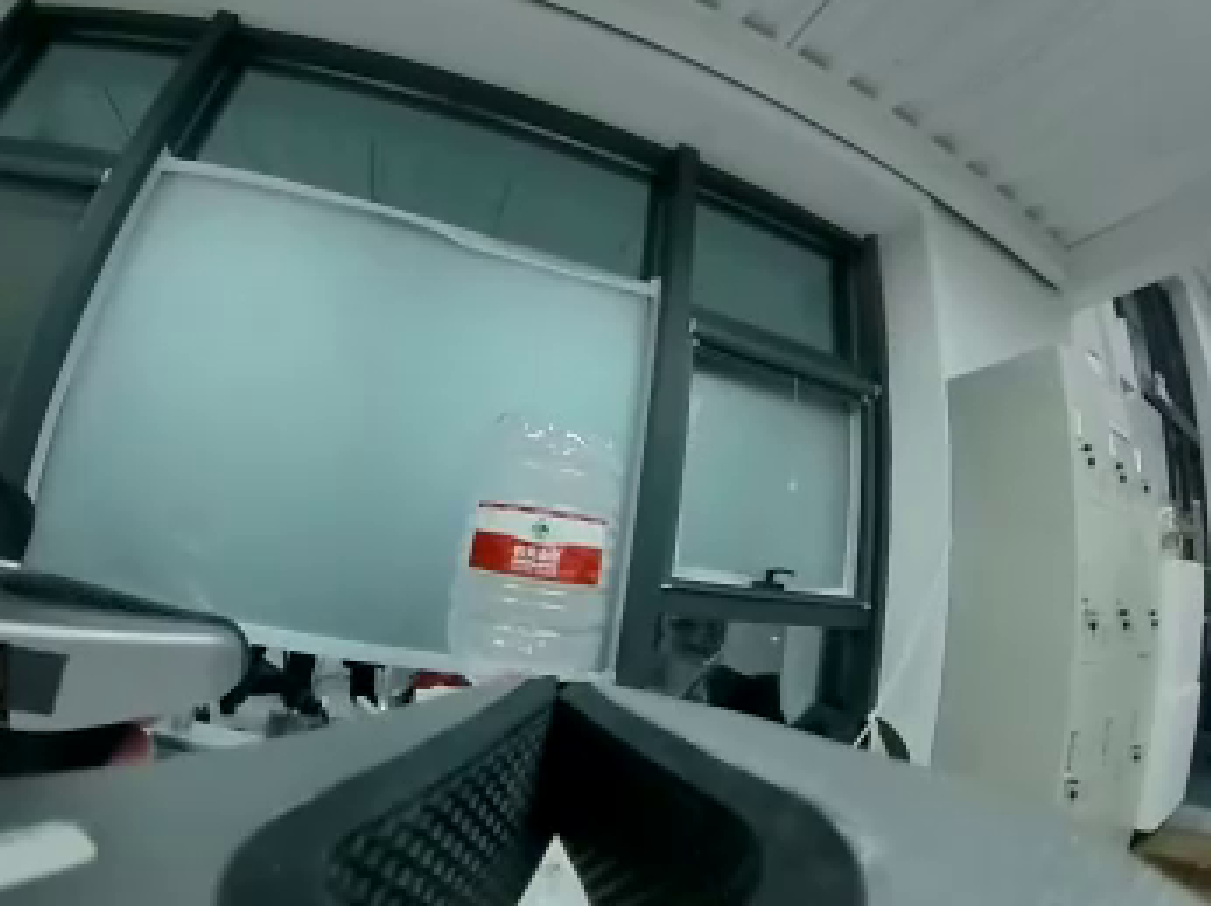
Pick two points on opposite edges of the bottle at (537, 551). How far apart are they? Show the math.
True size: about 22.0 cm
Endpoints: (467, 541), (616, 563)
Size in pixels = sqrt((616 - 467)^2 + (563 - 541)^2) = 151 px
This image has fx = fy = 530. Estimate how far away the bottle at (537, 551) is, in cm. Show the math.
Distance = focal length * true size / size in pixels = 530 * 22.0 / 151 = 77.2 cm
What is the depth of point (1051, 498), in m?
1.125
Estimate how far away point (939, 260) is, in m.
1.685
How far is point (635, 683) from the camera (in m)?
1.305
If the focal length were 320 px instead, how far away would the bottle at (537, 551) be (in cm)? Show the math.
Distance = focal length * true size / size in pixels = 320 * 22.0 / 151 = 46.6 cm
